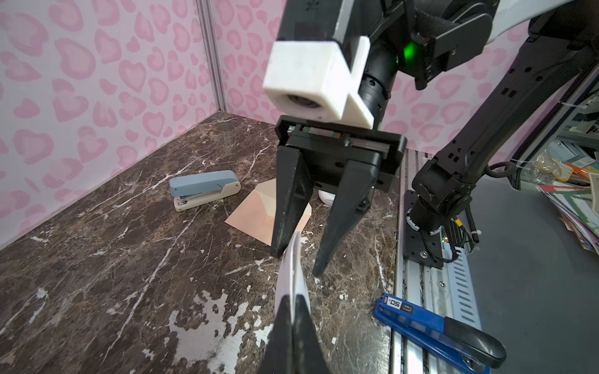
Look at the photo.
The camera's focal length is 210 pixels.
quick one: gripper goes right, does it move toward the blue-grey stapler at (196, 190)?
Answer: nope
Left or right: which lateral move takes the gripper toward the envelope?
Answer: left
